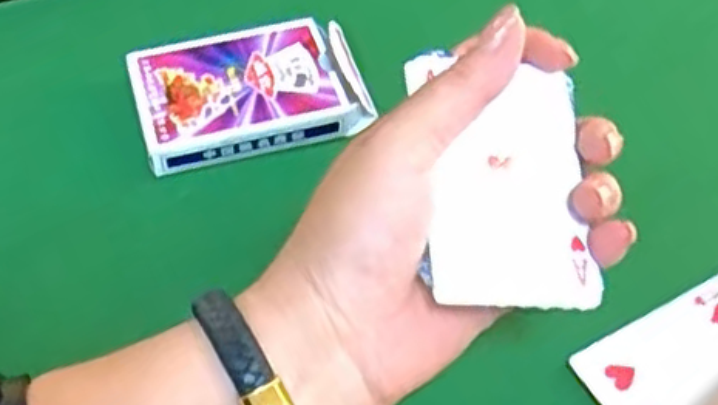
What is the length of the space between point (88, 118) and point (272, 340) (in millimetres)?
190

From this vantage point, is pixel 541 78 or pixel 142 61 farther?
pixel 142 61

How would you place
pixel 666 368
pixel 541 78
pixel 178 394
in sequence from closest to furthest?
pixel 178 394, pixel 541 78, pixel 666 368

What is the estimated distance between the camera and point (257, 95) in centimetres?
40.9

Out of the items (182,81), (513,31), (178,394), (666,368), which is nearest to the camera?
(178,394)

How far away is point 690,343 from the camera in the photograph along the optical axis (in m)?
0.380

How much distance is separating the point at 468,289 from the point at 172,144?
0.157 meters

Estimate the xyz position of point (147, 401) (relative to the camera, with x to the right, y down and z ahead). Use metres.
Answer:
(-0.062, 0.058, 0.272)

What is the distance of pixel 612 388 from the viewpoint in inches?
14.27

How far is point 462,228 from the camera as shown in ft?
1.001

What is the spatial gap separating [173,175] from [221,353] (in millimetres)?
144

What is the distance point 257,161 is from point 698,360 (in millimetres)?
199

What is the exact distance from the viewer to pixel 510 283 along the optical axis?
0.304 meters

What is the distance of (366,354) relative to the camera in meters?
0.293

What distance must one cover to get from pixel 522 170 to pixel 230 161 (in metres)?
0.140

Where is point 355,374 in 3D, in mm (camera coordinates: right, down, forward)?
(-1, 54, 293)

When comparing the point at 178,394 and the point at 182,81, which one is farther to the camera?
the point at 182,81

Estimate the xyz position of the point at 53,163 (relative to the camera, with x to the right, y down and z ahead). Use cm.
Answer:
(-13.7, -1.8, 41.0)

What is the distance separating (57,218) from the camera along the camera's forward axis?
1.302 ft

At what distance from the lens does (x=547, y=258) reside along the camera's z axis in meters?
0.311

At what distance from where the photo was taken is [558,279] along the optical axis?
309 millimetres
